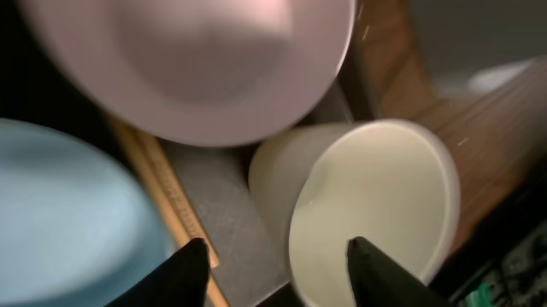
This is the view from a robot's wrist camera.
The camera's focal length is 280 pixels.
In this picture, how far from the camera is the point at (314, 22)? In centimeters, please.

13.6 cm

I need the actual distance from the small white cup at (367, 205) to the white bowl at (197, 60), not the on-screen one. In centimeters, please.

11.9 cm

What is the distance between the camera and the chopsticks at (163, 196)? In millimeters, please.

154 mm

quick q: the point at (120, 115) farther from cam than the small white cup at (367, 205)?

Nope

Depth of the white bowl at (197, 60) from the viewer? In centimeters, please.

14.9 cm

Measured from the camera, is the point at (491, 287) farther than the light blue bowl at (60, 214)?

Yep

